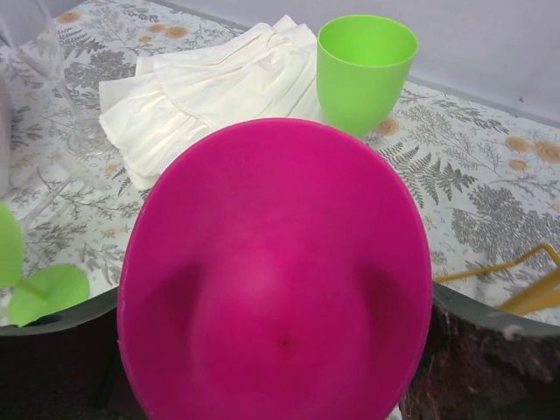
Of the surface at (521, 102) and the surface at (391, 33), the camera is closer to the surface at (391, 33).
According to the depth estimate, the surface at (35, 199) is 40 cm from the camera.
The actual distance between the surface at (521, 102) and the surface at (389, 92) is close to 35 cm.
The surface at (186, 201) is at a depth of 10 cm.
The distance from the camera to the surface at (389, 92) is 29 cm.
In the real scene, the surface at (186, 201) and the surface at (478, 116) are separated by 51 cm, point to point.
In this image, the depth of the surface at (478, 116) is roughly 48 cm.
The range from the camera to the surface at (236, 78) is 43 cm.
